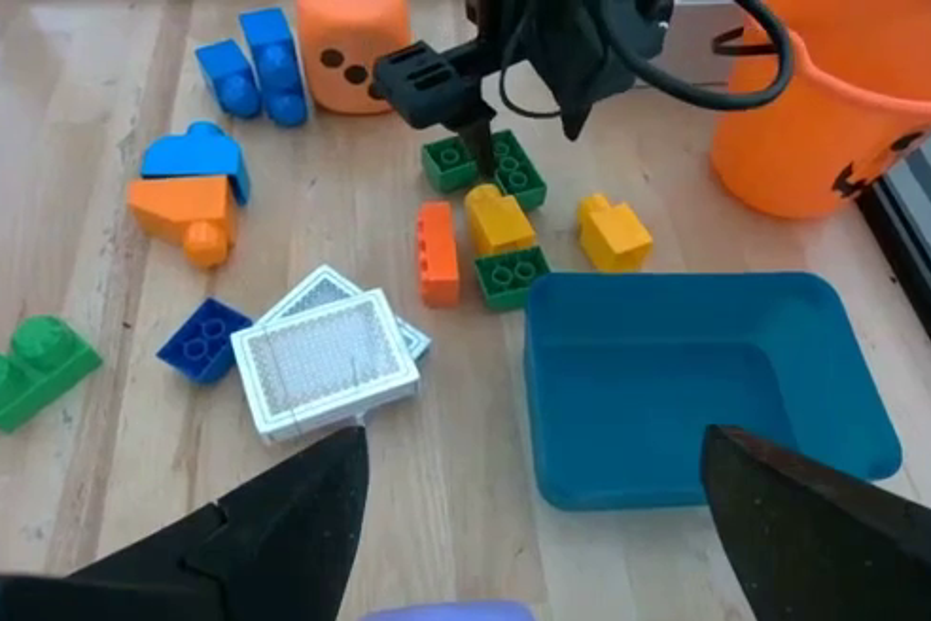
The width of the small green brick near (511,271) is 45 millimetres.
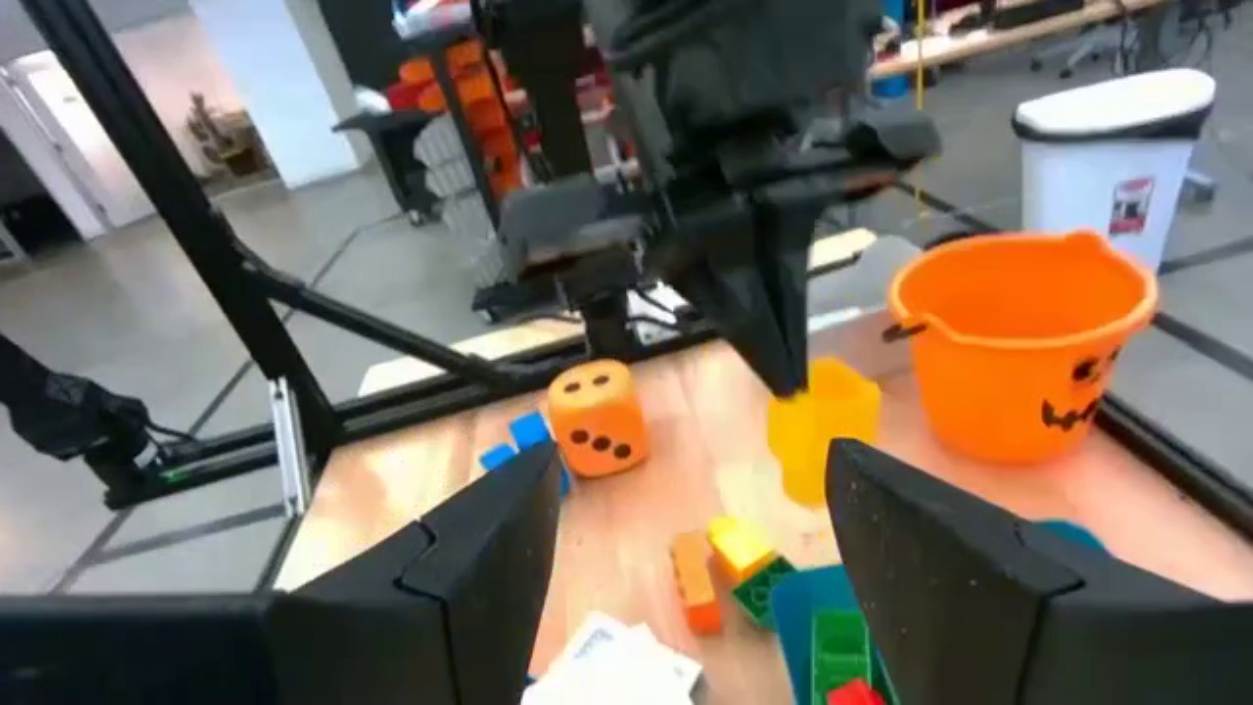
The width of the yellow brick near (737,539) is 35 millimetres.
